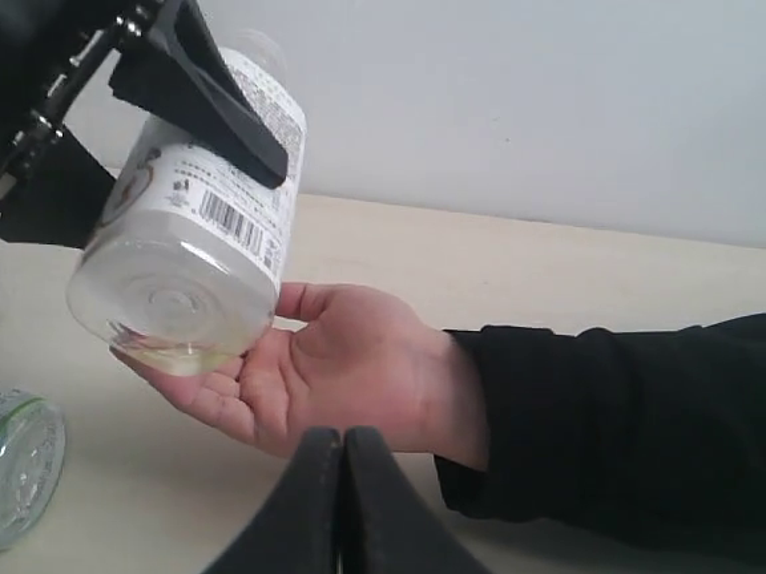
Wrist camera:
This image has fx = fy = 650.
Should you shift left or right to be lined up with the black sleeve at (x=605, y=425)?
right

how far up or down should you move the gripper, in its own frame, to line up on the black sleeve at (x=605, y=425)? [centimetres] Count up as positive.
-6.8

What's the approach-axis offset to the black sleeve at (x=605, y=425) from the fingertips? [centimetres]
12.6

